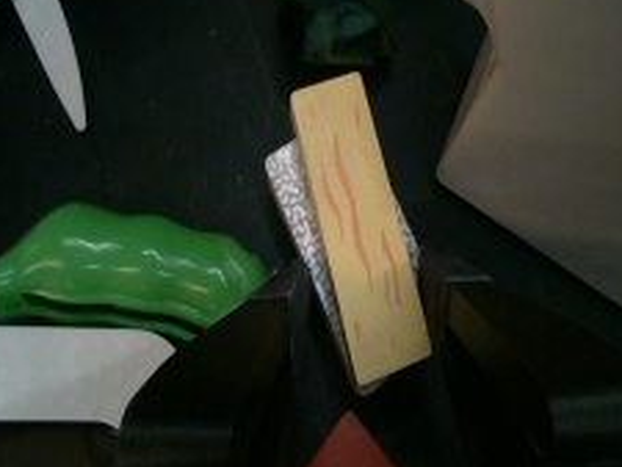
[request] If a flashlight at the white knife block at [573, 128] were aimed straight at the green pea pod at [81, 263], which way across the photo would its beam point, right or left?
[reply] Left.
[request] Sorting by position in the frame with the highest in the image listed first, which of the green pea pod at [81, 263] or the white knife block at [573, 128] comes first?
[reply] The white knife block.
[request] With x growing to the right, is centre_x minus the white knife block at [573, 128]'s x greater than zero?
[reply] No.
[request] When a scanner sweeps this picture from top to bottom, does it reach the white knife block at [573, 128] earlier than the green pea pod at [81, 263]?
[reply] Yes.
